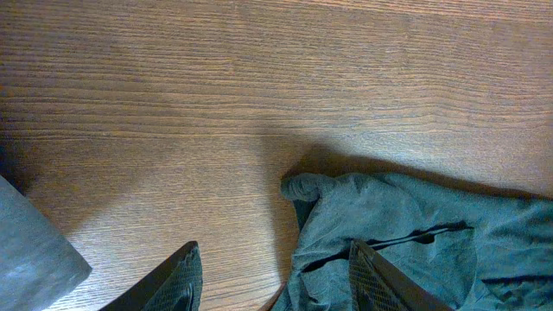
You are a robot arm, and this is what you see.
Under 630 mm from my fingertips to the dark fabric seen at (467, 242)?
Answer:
Yep
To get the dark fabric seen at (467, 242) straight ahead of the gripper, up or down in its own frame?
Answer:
Down
